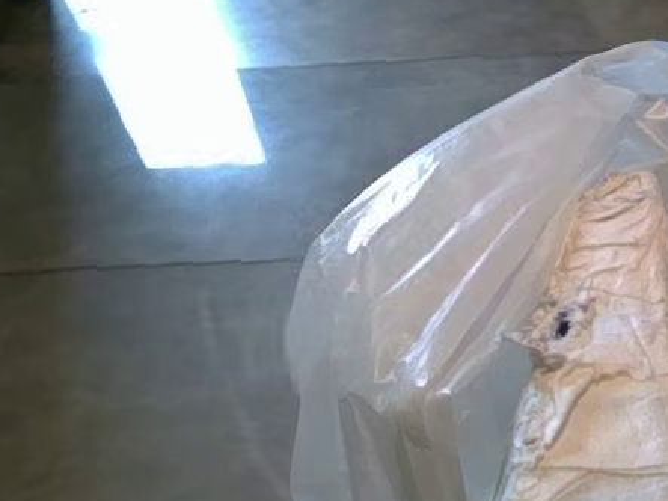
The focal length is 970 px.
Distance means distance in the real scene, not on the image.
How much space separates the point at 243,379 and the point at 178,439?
0.280ft

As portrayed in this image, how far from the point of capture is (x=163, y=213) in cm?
125.5

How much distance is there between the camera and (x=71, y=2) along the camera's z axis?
166.9cm

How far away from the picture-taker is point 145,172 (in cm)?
132.1

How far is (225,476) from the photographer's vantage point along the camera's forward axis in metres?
0.961

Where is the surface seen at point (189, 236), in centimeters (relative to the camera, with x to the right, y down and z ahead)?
(-16.0, -1.6, 121.3)

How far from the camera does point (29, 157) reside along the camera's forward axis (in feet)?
4.563

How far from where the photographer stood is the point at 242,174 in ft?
4.187

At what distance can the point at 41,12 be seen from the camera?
1.661 metres

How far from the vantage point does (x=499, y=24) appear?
1.406 m

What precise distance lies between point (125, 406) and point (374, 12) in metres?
0.721

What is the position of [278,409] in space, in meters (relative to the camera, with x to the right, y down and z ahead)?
(-0.050, 0.156, 0.995)

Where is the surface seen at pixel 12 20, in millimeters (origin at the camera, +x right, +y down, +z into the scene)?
(-472, -351, 1657)

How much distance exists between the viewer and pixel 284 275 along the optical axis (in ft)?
3.709
